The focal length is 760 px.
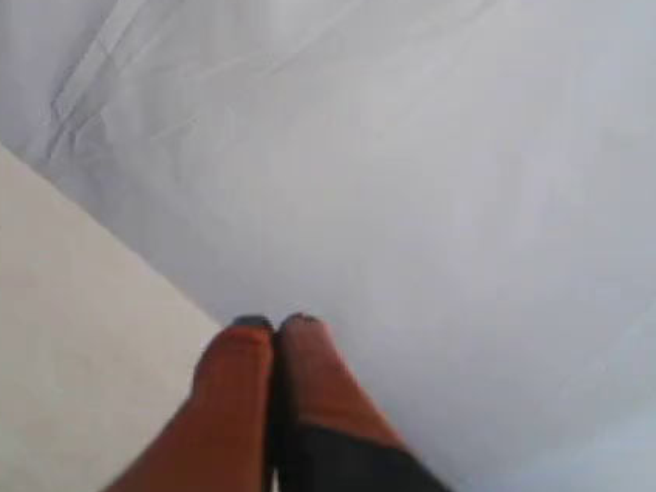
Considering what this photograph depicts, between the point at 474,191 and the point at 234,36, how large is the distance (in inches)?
10.42

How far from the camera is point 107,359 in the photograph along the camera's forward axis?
562mm

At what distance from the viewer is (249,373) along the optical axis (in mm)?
96

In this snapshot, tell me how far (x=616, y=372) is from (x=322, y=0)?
461mm

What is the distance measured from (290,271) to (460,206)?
18.0 centimetres

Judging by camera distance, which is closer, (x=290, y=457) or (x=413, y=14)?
(x=290, y=457)

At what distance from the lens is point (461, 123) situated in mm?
695

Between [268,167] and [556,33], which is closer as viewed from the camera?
[556,33]

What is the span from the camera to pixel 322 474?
77 millimetres

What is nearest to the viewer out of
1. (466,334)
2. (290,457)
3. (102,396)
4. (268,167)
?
(290,457)

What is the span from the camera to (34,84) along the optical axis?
2.234 ft

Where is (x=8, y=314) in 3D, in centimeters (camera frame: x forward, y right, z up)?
(49.2, -20.8, -4.5)

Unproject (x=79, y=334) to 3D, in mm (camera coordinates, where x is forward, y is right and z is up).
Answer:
(551, -180, -64)

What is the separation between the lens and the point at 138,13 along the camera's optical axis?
0.66 metres

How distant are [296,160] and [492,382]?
1.007ft

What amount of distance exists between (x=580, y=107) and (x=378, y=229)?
0.21 meters

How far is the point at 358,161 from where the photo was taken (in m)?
0.71

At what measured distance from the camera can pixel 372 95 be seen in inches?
27.01

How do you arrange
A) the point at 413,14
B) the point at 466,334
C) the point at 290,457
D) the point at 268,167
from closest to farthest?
the point at 290,457 → the point at 413,14 → the point at 268,167 → the point at 466,334

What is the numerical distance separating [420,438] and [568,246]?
258 mm

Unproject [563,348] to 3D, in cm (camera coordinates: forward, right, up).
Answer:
(78.6, 23.0, -9.9)

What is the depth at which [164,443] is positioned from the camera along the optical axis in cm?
8.1

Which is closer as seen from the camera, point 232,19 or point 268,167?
point 232,19
